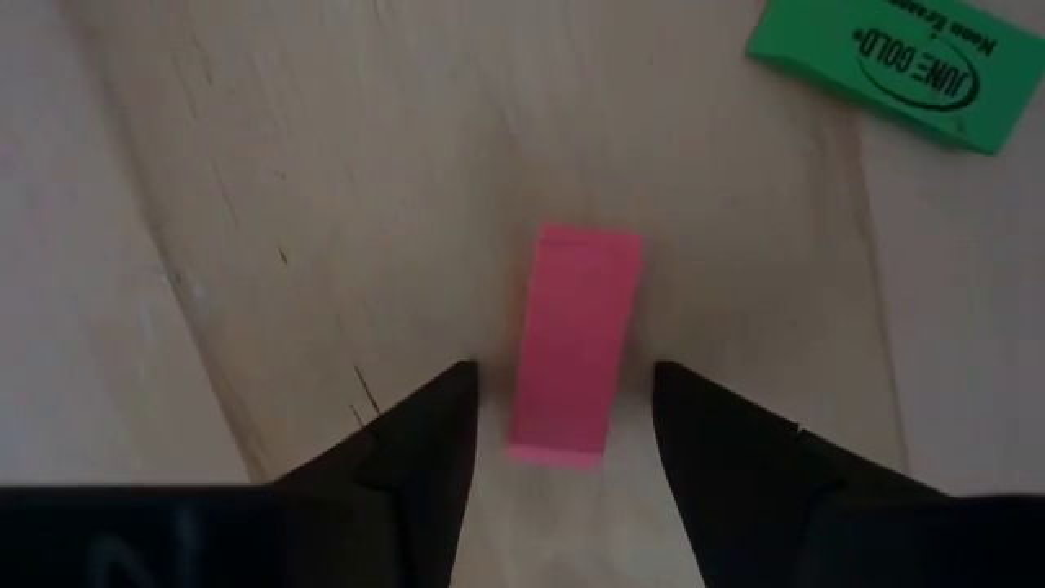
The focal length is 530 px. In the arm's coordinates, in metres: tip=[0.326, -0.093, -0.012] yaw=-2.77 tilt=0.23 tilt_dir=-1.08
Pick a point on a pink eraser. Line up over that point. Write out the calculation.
Pink eraser: pixel (572, 345)
Going straight down, the gripper lands at: (574, 390)
Gap right in the image ≈ -0.001 m
Gap up in the image ≈ 0.011 m
Image right, in the arm's axes = (cos(yaw), sin(yaw)) = (cos(-2.77), sin(-2.77)) = (-0.932, -0.363)
Image up, in the arm's axes = (-sin(yaw), cos(yaw)) = (0.363, -0.932)
Move = gap right × image right + gap up × image up = -0.001 × (-0.932, -0.363) + 0.011 × (0.363, -0.932) = (0.005, -0.010) m
Goal = tip + move = (0.326, -0.093) + (0.005, -0.010) = (0.331, -0.103) m
Length of the move = √(0.005² + (-0.010)²) = 0.011 m
Lined up already (within 0.02 m)? 0.011 < 0.02, so yes
